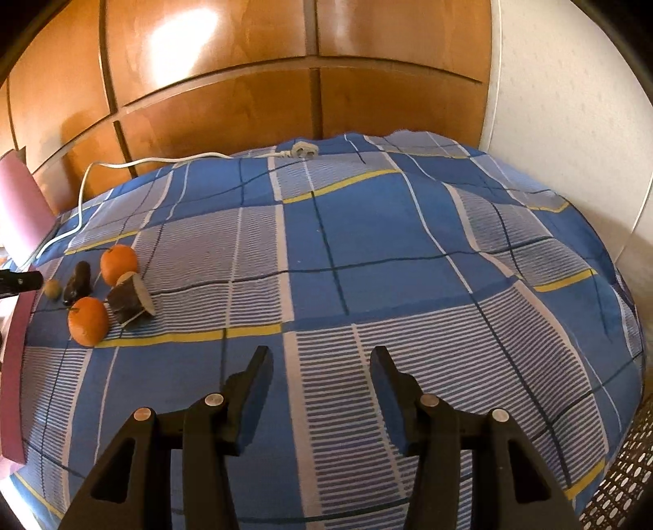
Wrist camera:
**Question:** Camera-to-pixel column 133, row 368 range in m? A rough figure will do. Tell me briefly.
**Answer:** 0.13 meters from the camera.

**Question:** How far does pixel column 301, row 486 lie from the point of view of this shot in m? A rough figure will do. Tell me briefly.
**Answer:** 0.09 meters or so.

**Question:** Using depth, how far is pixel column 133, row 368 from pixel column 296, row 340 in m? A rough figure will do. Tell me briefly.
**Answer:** Roughly 0.12 meters in a straight line.

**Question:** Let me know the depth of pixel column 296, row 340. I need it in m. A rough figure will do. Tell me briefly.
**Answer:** About 0.14 meters from the camera.

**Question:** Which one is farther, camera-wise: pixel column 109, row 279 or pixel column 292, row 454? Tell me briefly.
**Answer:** That would be pixel column 109, row 279.

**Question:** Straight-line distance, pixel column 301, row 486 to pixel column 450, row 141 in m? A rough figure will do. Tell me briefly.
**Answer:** It's about 0.55 meters.

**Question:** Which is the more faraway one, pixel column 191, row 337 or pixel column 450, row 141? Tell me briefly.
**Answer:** Pixel column 450, row 141, by depth.

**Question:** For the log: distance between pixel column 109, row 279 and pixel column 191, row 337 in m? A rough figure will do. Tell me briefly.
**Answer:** 0.12 meters or so.

